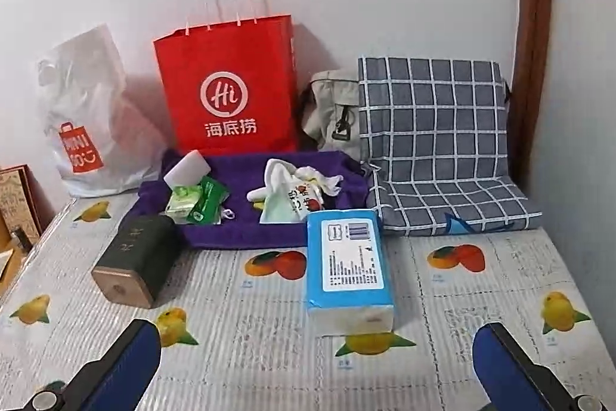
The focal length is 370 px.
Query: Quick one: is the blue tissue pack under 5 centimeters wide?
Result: No
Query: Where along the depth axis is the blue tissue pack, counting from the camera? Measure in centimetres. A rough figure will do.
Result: About 39 centimeters
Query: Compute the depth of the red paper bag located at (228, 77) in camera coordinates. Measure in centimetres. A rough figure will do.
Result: About 58 centimeters
